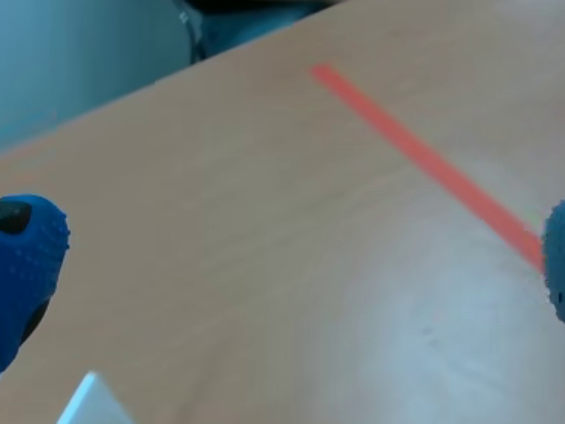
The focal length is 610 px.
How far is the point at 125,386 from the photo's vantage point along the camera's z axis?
403 millimetres

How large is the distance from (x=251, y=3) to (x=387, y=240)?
2.210 feet

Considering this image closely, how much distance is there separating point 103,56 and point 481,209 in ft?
2.803

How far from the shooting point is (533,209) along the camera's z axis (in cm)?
44.2

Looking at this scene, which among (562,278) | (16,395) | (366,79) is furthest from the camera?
(366,79)

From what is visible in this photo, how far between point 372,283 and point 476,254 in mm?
75

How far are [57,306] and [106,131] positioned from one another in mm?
218

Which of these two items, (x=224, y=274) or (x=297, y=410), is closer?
(x=297, y=410)

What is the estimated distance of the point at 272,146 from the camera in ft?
1.790

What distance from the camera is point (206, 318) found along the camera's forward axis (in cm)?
42.8

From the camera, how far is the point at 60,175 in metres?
0.575

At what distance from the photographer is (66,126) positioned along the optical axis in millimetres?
633

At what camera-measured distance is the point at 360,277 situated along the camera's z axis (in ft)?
1.406

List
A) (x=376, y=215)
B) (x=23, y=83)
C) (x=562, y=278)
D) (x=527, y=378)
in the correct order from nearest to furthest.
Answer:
(x=562, y=278), (x=527, y=378), (x=376, y=215), (x=23, y=83)

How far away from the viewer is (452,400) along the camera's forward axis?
35.7 cm

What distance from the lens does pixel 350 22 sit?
0.673 meters

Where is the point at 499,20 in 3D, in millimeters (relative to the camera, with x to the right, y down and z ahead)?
(223, -197, 621)

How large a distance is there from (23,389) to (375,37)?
0.474 m

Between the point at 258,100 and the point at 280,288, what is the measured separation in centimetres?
23.5

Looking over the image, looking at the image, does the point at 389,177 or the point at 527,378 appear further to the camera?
the point at 389,177

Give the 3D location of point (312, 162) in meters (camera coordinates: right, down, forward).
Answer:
(0.025, -0.043, 0.523)

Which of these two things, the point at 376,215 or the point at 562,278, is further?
the point at 376,215

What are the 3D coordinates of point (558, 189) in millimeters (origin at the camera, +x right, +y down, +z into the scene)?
(203, -17, 451)
